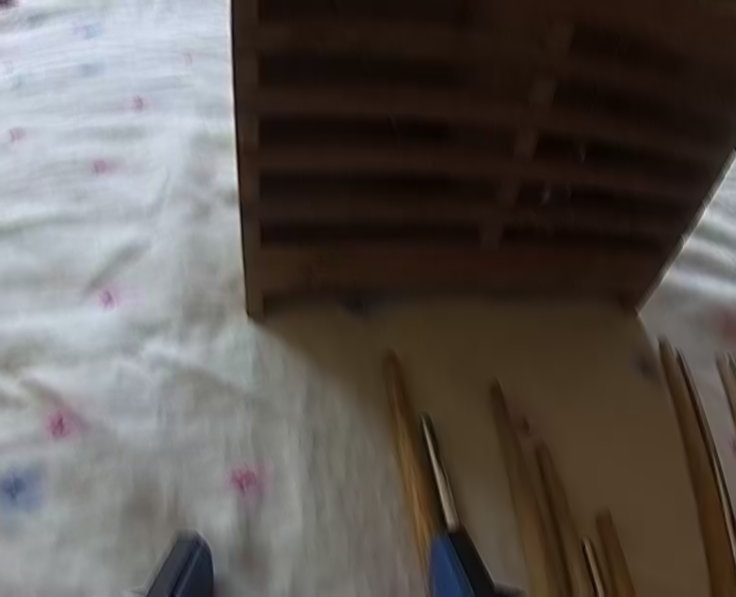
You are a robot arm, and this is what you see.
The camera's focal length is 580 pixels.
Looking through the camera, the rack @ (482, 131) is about 134 millimetres away.
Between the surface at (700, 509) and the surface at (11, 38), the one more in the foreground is the surface at (700, 509).
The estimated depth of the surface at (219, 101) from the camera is 252 millimetres.
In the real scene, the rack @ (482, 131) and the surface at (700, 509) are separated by 121 millimetres, point to point.
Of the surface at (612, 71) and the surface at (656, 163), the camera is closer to the surface at (612, 71).
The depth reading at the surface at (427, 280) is 171 millimetres.
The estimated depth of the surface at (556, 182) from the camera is 149 millimetres.
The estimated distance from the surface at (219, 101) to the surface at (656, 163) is 187 millimetres.
